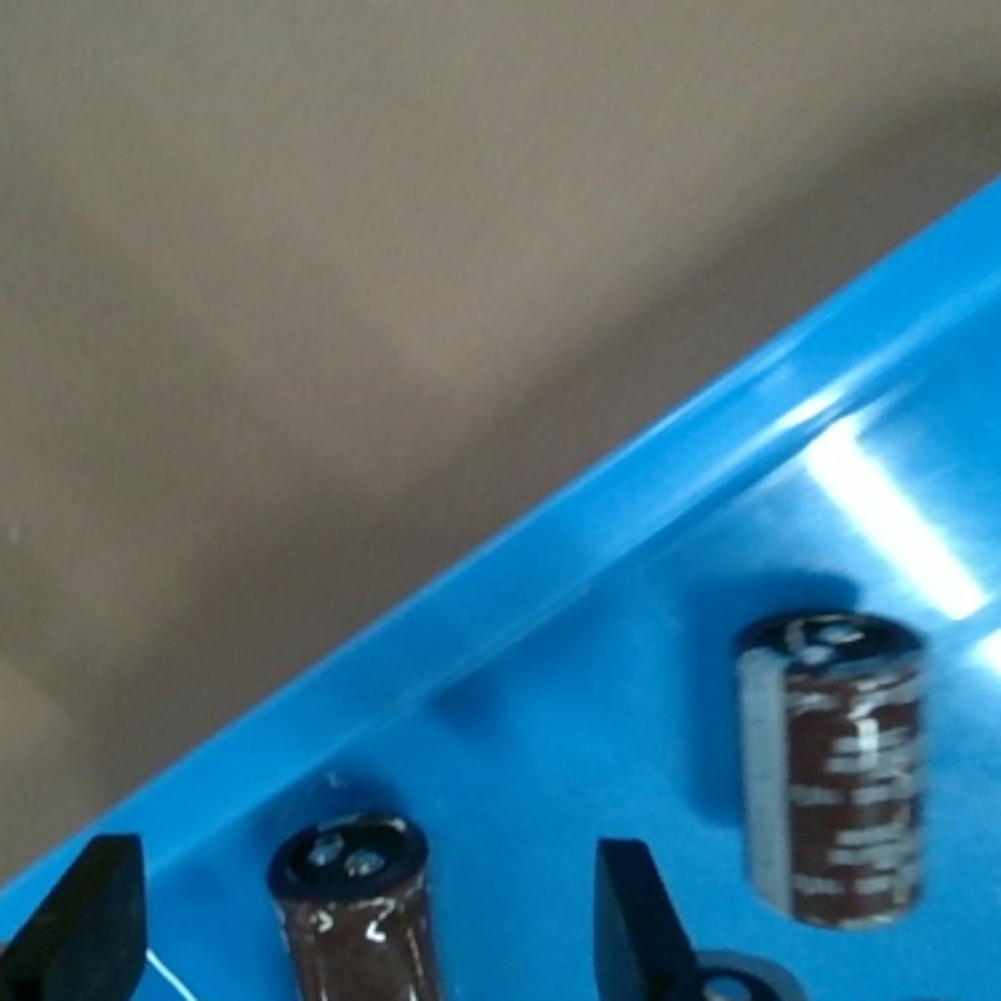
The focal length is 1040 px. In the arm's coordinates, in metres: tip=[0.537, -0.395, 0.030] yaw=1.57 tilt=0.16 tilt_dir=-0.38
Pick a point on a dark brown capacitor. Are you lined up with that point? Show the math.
Dark brown capacitor: at (350, 887)
Spot straight below the gripper: (382, 839)
Offset right in the picture ≈ -0.005 m
Offset up in the picture ≈ -0.006 m
Picture right, in the arm's axes = (cos(yaw), sin(yaw)) = (cos(1.57), sin(1.57)) = (0.001, 1.000)
Picture up, in the arm's axes = (-sin(yaw), cos(yaw)) = (-1.000, 0.001)
Move = offset right × picture right + offset up × picture up = -0.005 × (0.001, 1.000) + (-0.006) × (-1.000, 0.001) = (0.006, -0.005) m
New position = tip + move = (0.537, -0.395) + (0.006, -0.005) = (0.543, -0.400) m
Length of the move = √(0.006² + (-0.005)²) = 0.008 m
Lined up (within 0.02 m)? 0.008 < 0.02, so yes
